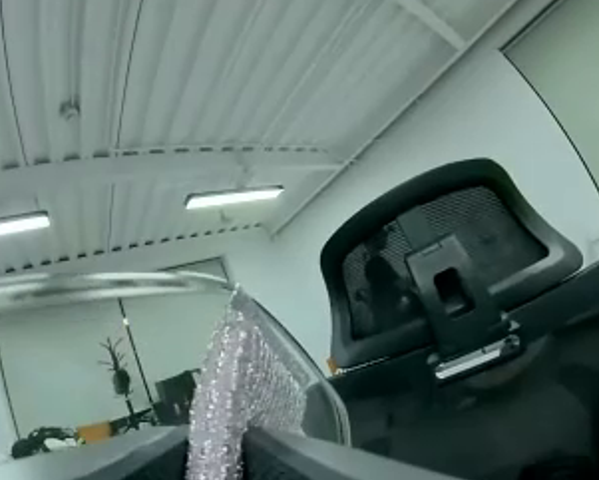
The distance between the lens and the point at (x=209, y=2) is 1541 mm.
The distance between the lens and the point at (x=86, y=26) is 1235 mm.
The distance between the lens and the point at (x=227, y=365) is 99 mm.
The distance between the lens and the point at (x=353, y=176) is 4094 mm.
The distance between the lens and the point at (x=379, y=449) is 373 mm.
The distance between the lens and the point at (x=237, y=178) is 3381 mm.
